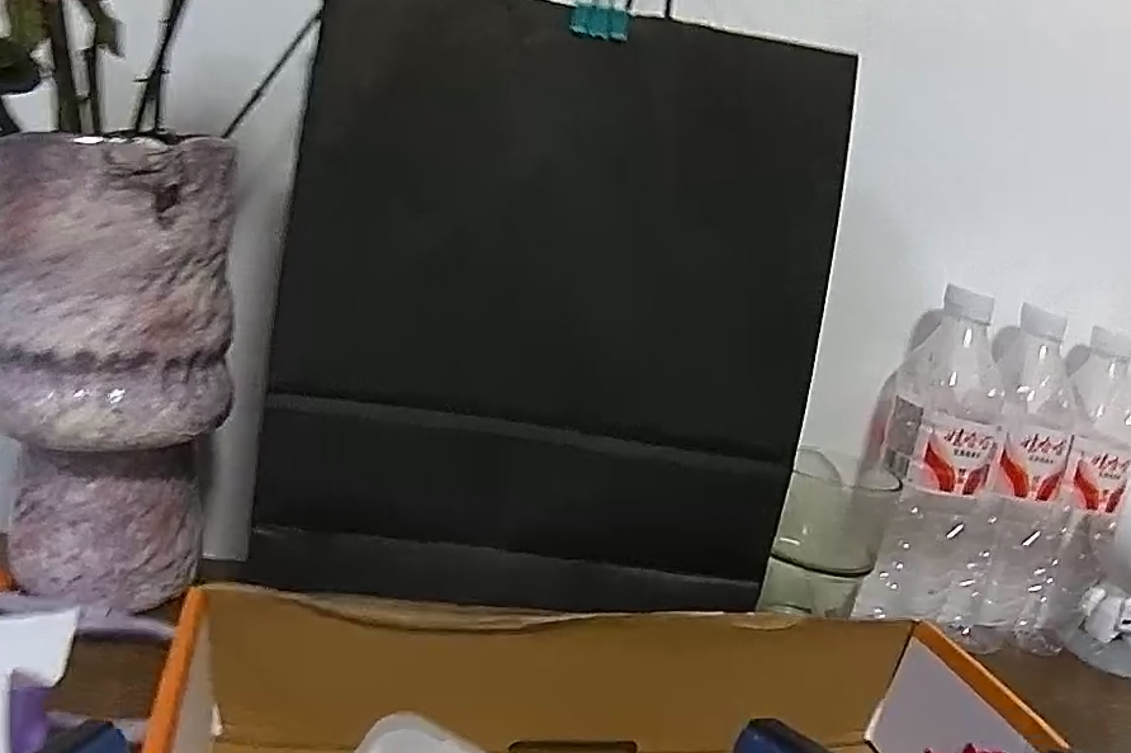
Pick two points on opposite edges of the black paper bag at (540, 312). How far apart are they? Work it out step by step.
Actual size ≈ 24.9 cm
Endpoints: (281, 270), (813, 358)
Size in the image = √((813 − 281)² + (358 − 270)²) = 539 px
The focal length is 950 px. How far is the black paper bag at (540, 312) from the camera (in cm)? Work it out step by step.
Distance from the camera = focal length × actual size ÷ size in the image = 950 × 24.9 ÷ 539 = 43.9 cm
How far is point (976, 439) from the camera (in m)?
0.500
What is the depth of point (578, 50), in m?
0.397
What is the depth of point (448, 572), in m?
0.455
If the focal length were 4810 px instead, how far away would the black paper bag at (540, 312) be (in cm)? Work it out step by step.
Distance from the camera = focal length × actual size ÷ size in the image = 4810 × 24.9 ÷ 539 = 222.2 cm
